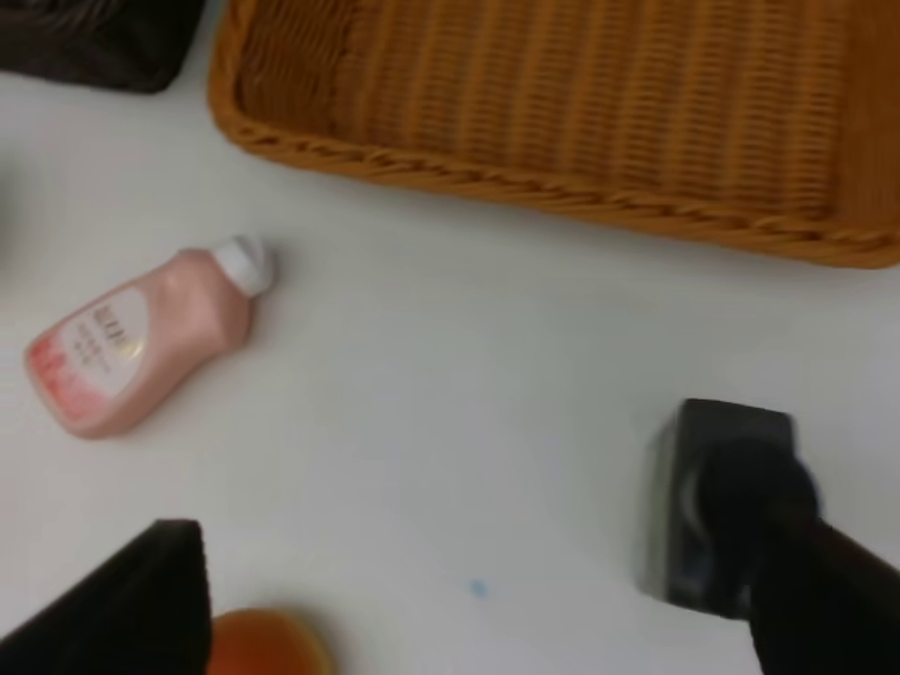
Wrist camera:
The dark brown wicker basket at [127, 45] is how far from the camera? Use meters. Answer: 0.387 m
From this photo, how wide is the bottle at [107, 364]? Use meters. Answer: 0.050 m
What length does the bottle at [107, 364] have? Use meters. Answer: 0.115 m
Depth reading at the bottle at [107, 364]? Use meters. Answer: 0.378 m
